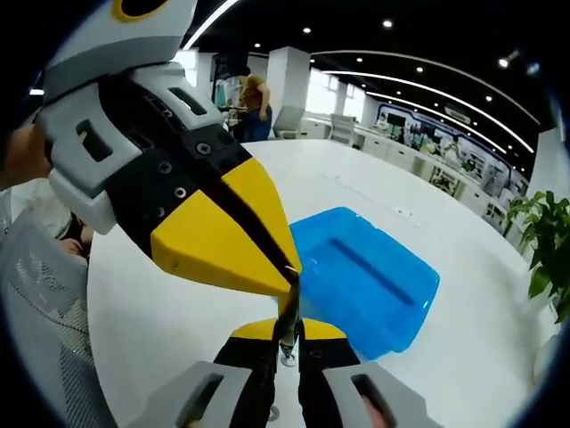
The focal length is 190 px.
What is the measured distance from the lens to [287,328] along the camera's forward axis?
0.282 ft

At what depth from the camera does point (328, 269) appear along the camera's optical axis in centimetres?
22.7

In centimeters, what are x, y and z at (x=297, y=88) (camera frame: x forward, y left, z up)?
(334.5, -22.9, 302.2)

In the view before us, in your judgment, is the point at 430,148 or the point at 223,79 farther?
the point at 430,148

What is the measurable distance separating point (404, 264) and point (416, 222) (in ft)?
0.77

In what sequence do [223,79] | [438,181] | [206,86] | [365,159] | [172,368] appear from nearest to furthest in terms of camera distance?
[172,368], [365,159], [223,79], [438,181], [206,86]

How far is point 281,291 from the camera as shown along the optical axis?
0.07 metres

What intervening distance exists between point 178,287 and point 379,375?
0.678 feet

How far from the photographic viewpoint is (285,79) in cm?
309.4

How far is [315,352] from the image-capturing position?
6.7 centimetres

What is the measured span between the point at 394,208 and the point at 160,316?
485 millimetres

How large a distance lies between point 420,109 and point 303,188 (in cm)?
565.6

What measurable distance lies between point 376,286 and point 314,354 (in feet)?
0.58

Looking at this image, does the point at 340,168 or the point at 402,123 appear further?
the point at 402,123

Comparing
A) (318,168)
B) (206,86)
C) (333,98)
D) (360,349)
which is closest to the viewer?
(360,349)

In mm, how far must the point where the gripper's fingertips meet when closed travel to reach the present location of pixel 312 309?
65

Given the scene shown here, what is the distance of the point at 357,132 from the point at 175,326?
271.4cm

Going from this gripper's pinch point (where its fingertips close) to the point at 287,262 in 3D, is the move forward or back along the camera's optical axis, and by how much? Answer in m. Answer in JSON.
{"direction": "back", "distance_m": 0.056}

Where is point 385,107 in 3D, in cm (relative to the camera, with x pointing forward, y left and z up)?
(428.3, -294.4, 357.0)

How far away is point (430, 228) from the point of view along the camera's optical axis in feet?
1.14

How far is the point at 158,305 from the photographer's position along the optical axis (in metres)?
0.15

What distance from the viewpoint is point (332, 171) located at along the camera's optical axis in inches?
21.54

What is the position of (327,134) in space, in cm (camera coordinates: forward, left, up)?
(258.0, -60.5, 139.4)

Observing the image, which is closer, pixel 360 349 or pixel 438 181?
pixel 360 349

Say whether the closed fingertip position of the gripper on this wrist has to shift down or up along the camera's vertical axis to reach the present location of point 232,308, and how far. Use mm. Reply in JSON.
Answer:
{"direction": "down", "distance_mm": 22}

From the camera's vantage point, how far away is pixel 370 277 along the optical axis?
0.22 m

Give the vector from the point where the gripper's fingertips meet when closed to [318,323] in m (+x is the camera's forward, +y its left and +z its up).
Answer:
(-0.033, -0.013, 0.009)
